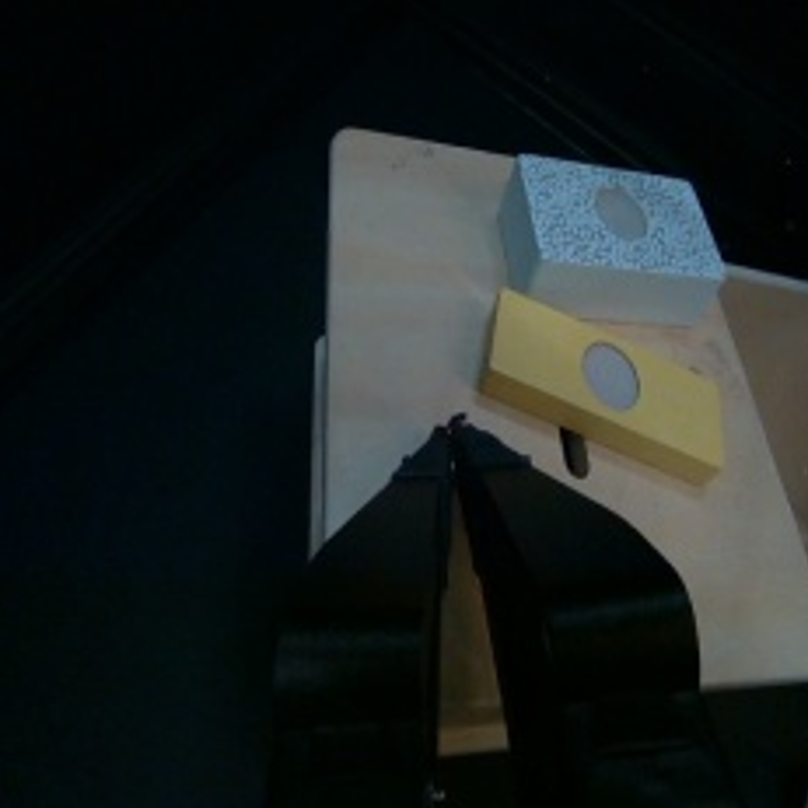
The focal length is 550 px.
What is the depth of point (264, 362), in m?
0.256
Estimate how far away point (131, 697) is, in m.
0.192
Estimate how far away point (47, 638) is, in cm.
19.2
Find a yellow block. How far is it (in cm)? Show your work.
Location: (561, 369)
Edges: (495, 340), (723, 439)
Size in the image = sqrt((723 - 495)^2 + (439 - 340)^2) = 249 px
Physical size: about 7.2 cm
Distance = focal length * physical size / size in the image = 550 * 7.2 / 249 = 15.9 cm
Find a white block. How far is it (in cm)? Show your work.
Location: (589, 243)
Edges: (501, 226), (722, 263)
Size in the image = sqrt((722 - 501)^2 + (263 - 226)^2) = 224 px
Physical size: about 7.3 cm
Distance = focal length * physical size / size in the image = 550 * 7.3 / 224 = 17.9 cm
